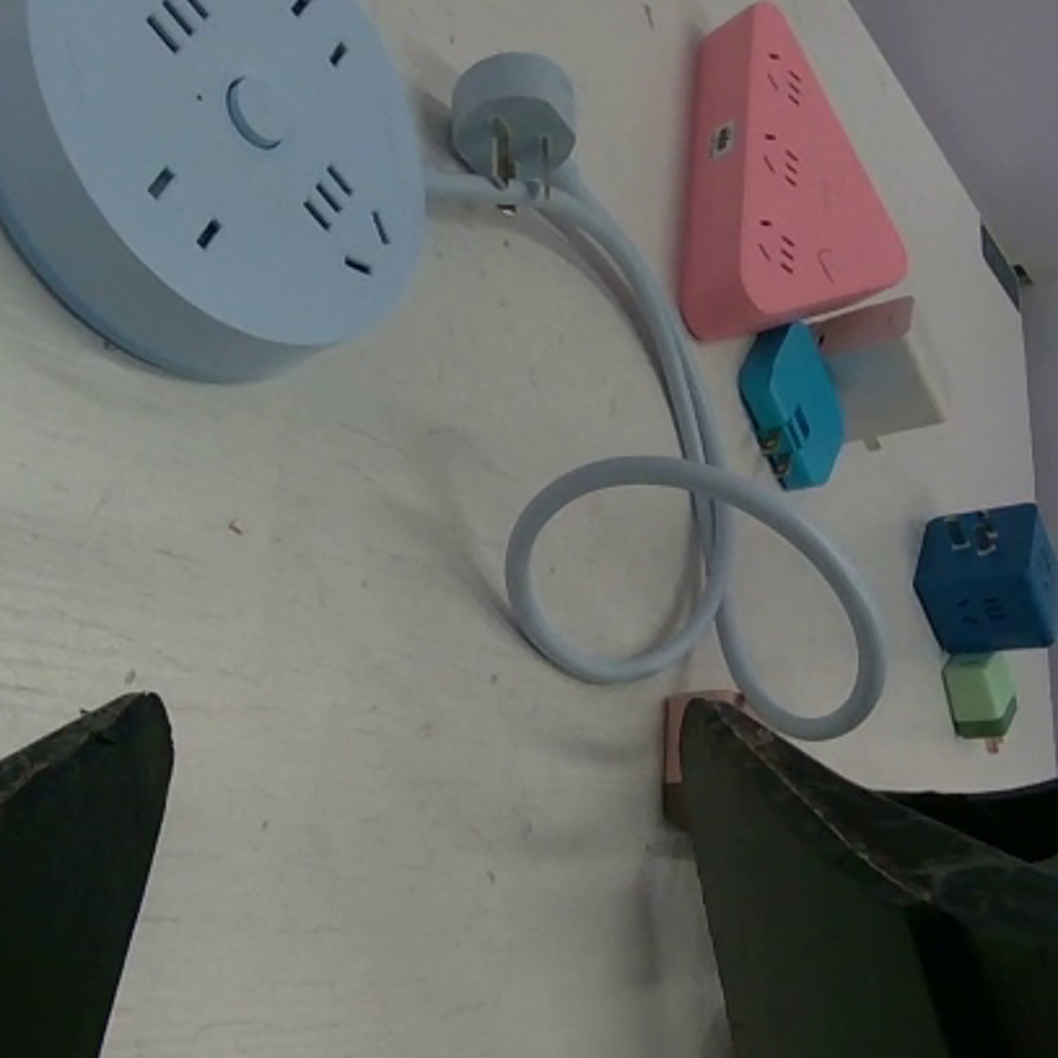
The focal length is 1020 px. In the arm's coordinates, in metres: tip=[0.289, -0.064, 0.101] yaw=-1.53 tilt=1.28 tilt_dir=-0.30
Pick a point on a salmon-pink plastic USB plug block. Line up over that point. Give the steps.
Salmon-pink plastic USB plug block: at (792, 234)
Where the gripper would land: (110, 755)
Offset right in the image ≈ 0.245 m
Offset up in the image ≈ 0.220 m
Image right, in the arm's axes = (cos(yaw), sin(yaw)) = (cos(-1.53), sin(-1.53)) = (0.041, -0.999)
Image up, in the arm's axes = (-sin(yaw), cos(yaw)) = (0.999, 0.041)
Move = offset right × image right + offset up × image up = 0.245 × (0.041, -0.999) + 0.220 × (0.999, 0.041) = (0.230, -0.236) m
Target = tip + move = (0.289, -0.064) + (0.230, -0.236) = (0.519, -0.300) m
Distance to move = √(0.230² + (-0.236)²) = 0.330 m
Lined up before moving (within 0.02 m)? 0.330 ≥ 0.02, so no
